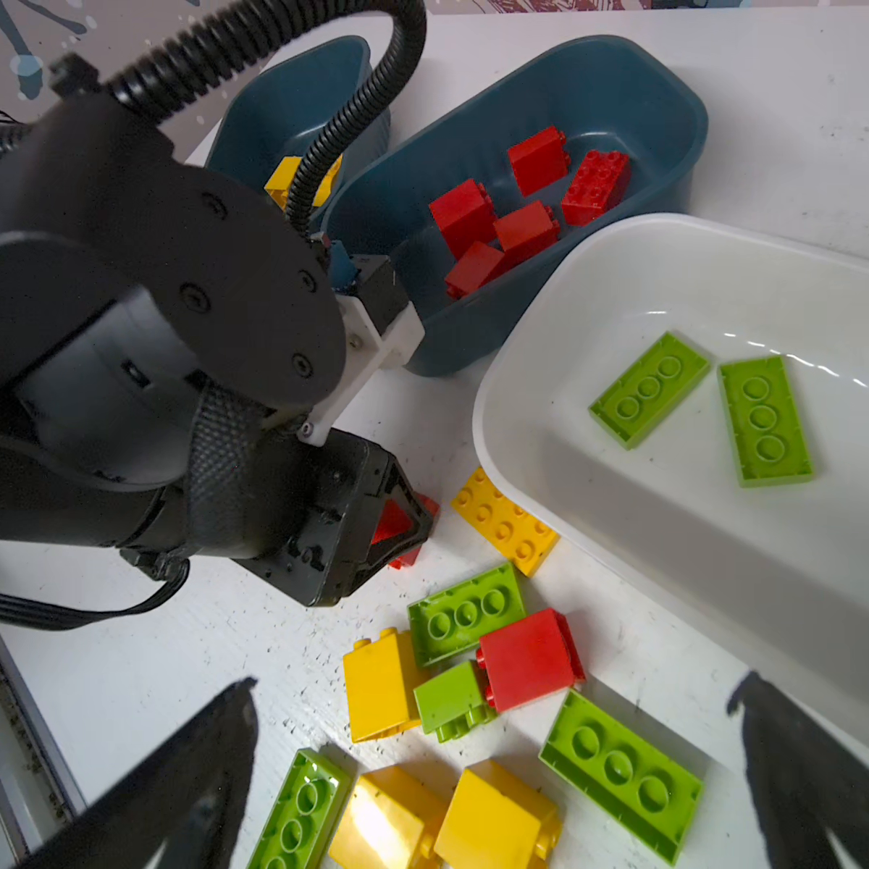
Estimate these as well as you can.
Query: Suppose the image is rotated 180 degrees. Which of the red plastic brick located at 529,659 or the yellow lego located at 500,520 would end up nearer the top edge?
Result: the red plastic brick
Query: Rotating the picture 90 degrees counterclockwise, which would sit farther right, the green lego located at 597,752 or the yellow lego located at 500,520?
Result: the green lego
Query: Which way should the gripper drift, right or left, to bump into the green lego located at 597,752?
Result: right
